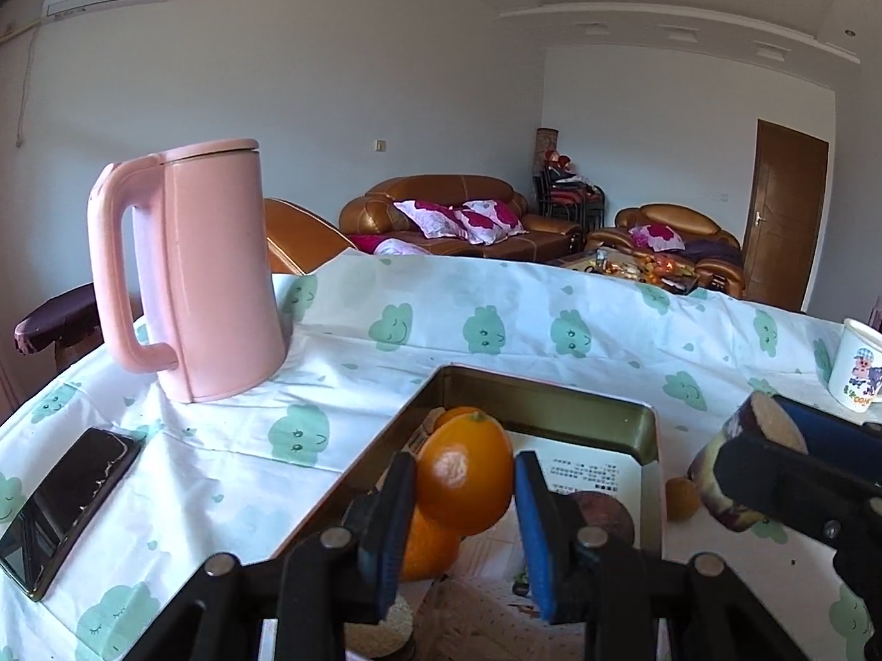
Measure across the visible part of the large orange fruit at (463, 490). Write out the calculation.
True size: about 3.9 cm
Opposite edges: (462, 535), (467, 414)
Size in pixels = sqrt((467 - 462)^2 + (535 - 414)^2) = 121 px
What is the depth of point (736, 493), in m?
0.081
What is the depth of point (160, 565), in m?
0.143
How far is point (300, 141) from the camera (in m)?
2.090
